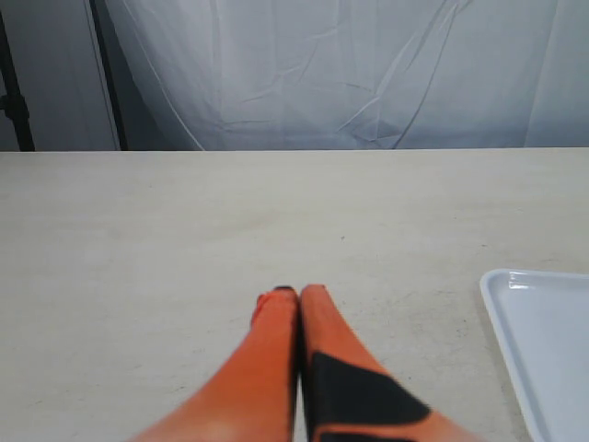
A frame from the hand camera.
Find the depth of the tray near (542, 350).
Approx. 36.8cm.

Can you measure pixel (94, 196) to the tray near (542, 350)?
Approx. 52.5cm.

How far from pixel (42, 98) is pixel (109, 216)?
Approx. 43.4cm.

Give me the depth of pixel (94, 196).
Approx. 59.1cm.

